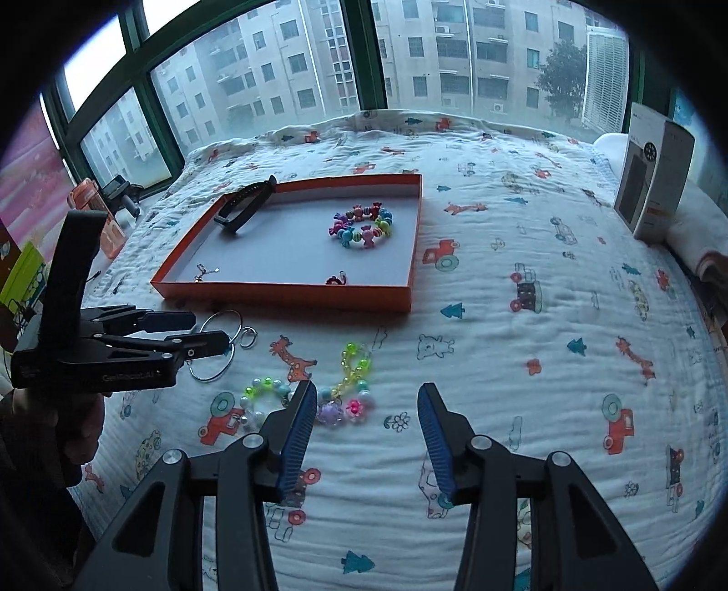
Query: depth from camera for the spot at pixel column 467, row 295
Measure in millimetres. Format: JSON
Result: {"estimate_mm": 217}
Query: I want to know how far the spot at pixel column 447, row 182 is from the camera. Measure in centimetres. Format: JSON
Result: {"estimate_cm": 33.4}
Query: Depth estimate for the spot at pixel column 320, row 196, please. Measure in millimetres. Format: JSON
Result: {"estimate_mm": 346}
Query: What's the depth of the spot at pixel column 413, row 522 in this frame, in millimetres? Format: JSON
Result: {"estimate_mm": 124}
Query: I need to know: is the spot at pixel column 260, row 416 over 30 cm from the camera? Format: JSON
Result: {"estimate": false}
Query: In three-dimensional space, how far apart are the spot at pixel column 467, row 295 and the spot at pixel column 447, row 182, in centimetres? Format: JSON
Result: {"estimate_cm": 20.1}
